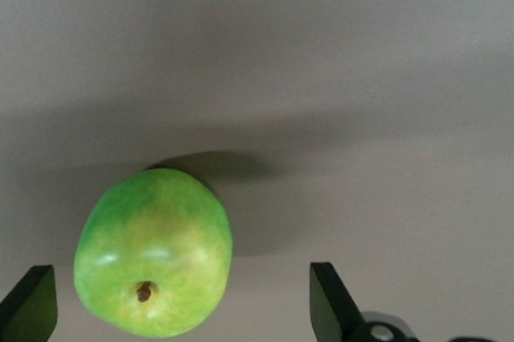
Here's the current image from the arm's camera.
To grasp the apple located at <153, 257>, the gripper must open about 7.6 centimetres.
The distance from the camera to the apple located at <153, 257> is 19.8 centimetres.
